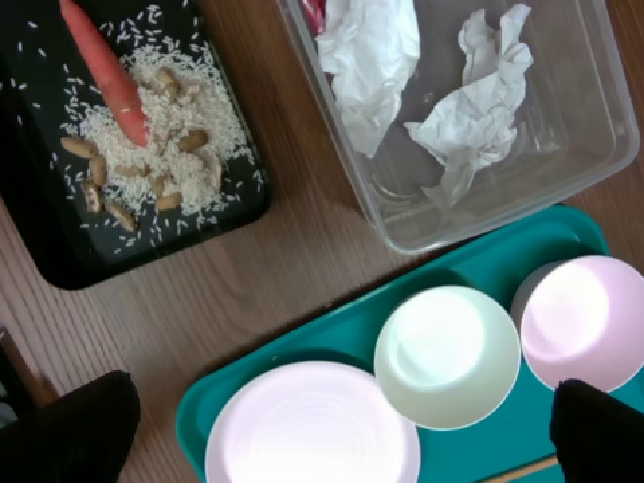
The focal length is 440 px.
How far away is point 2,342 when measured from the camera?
14.85 inches

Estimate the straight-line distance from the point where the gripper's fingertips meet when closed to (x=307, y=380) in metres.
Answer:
0.304

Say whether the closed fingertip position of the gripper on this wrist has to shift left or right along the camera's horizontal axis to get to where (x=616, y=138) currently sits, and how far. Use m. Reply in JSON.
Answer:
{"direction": "right", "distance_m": 0.195}

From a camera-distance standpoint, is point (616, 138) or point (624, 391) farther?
point (624, 391)

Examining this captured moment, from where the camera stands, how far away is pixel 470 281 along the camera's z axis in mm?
385

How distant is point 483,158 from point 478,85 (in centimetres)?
5.7

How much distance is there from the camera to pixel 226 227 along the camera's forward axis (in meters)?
0.373

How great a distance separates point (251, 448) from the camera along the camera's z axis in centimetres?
39.1

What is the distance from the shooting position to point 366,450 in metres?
0.397

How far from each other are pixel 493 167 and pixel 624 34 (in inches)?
6.68

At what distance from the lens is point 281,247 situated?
37.9cm

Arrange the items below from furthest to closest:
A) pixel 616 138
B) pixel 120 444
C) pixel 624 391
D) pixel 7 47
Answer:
pixel 624 391, pixel 7 47, pixel 616 138, pixel 120 444

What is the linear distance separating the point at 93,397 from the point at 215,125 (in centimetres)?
30.2

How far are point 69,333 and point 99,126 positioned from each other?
0.175m

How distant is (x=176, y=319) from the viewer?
381 millimetres

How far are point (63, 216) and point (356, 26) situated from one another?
274 mm

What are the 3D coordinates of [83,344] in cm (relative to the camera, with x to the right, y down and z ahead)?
(-20.2, 8.7, 38.0)

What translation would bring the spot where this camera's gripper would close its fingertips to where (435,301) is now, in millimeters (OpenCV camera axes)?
(92, 17, 270)

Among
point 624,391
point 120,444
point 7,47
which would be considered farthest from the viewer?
point 624,391

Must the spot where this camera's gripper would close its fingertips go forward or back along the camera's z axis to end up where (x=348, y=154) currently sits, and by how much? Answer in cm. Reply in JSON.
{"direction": "forward", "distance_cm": 18.0}

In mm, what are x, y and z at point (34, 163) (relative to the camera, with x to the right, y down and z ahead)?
(-228, -63, 357)

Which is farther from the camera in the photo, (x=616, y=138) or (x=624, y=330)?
(x=624, y=330)

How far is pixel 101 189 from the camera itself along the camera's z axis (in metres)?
0.361

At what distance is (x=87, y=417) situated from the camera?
0.262 ft

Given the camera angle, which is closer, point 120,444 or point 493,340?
point 120,444

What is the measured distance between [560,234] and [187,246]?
33.0 centimetres

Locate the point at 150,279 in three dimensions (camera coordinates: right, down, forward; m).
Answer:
(-0.144, 0.032, 0.376)
